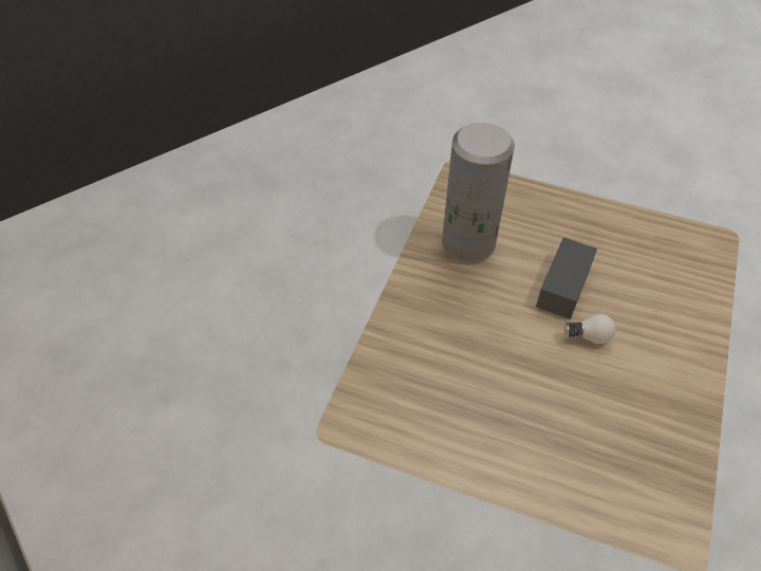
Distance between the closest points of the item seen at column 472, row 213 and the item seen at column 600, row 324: 4 in
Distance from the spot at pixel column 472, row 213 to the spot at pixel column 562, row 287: 4 in
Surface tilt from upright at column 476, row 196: 0°
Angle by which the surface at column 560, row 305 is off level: 90°
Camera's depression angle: 51°
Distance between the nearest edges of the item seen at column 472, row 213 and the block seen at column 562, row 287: 2 in
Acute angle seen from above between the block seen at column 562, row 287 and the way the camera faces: 25°
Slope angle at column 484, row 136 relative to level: 0°
